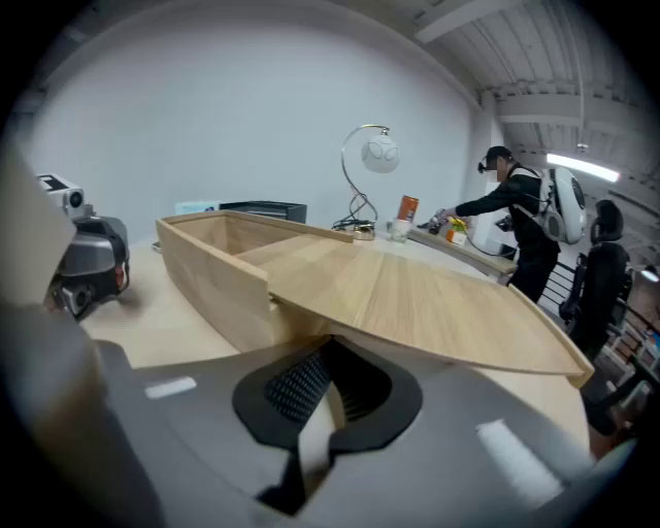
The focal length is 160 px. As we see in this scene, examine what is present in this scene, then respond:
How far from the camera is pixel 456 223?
3.613ft

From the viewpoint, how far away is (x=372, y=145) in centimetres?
43.9
